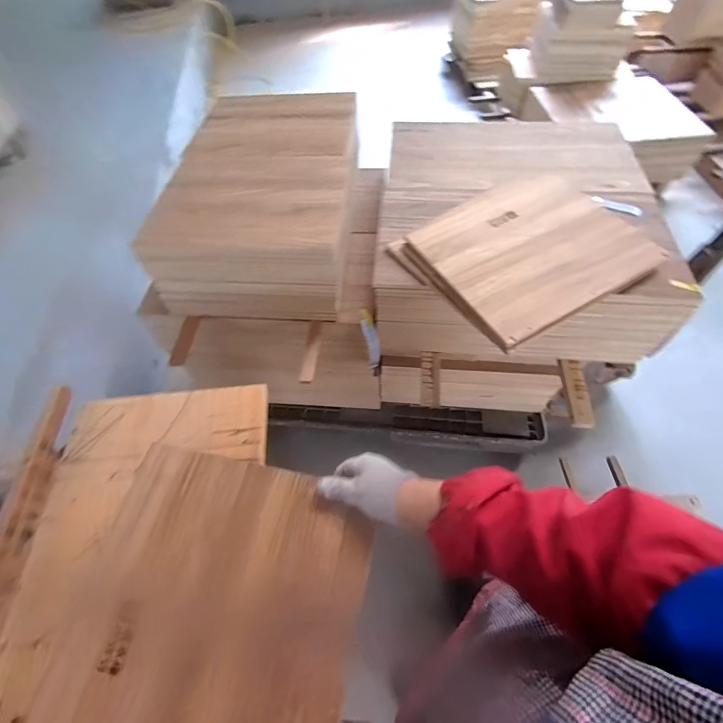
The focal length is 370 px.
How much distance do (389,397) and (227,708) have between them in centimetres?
95.8

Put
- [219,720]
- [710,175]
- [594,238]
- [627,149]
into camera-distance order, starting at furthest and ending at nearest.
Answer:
[710,175] → [627,149] → [594,238] → [219,720]

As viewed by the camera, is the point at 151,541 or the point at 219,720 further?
the point at 151,541

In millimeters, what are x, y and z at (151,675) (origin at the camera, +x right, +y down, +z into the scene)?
(-232, 346, 409)

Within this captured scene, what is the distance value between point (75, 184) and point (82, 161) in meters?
0.163

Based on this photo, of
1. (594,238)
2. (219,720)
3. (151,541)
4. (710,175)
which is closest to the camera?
(219,720)

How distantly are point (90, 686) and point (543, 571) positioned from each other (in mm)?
493

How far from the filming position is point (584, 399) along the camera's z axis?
2.899 feet

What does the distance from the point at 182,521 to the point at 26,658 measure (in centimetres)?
23.3

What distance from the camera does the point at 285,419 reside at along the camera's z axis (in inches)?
51.02

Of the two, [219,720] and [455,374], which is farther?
[455,374]

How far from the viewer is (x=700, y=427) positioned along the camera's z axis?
61.11 inches

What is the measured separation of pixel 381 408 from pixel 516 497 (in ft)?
3.087

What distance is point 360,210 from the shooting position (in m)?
1.128

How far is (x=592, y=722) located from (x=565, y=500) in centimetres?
15.6

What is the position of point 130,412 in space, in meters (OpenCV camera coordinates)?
(-0.383, 0.085, 0.616)

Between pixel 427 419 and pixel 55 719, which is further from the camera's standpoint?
pixel 427 419

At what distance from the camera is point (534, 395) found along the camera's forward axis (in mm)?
1165

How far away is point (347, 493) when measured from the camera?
443 millimetres

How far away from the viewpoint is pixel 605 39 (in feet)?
6.243

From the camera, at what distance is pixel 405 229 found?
0.851 metres

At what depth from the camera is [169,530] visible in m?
0.471

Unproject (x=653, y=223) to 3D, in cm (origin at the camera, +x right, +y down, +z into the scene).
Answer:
(66.2, -31.2, 84.2)
